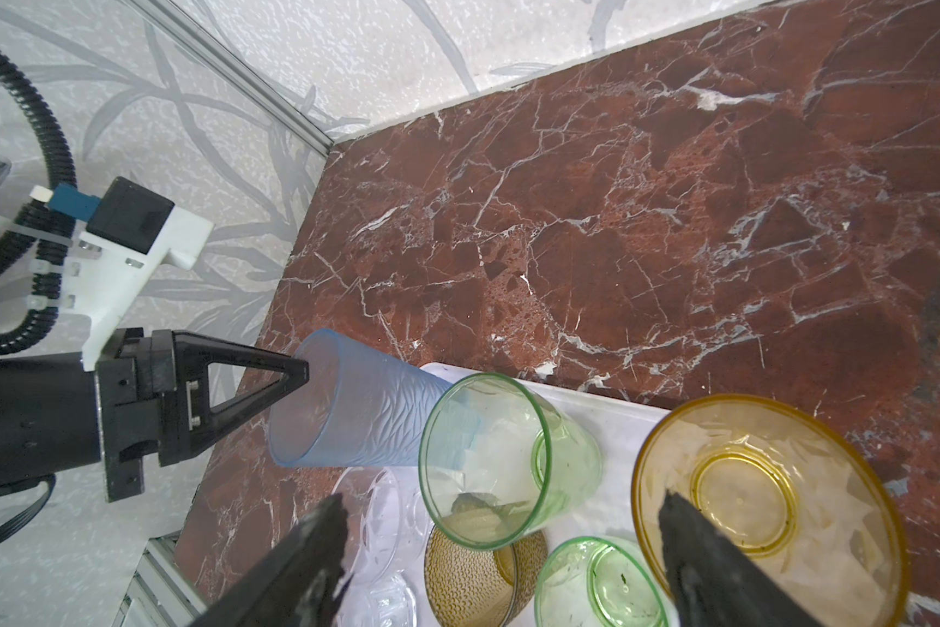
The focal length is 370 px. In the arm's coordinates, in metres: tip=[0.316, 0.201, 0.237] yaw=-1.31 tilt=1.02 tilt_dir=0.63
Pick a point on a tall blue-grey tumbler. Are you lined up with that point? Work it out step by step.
Tall blue-grey tumbler: at (363, 408)
Spot straight below the gripper: (657, 503)
Error right in the picture ≈ -0.147 m
Error up in the picture ≈ 0.051 m
Picture right, in the arm's axes = (cos(yaw), sin(yaw)) = (cos(-1.31), sin(-1.31)) = (0.258, -0.966)
Picture up, in the arm's axes = (-sin(yaw), cos(yaw)) = (0.966, 0.258)
Move = error right * picture right + error up * picture up = -0.147 * (0.258, -0.966) + 0.051 * (0.966, 0.258) = (0.011, 0.155) m
New position = tip + move = (0.316, 0.201) + (0.011, 0.155) = (0.327, 0.356) m
Length of the move = sqrt(0.011^2 + 0.155^2) = 0.155 m
Lined up (within 0.02 m)? 0.155 >= 0.02, so no
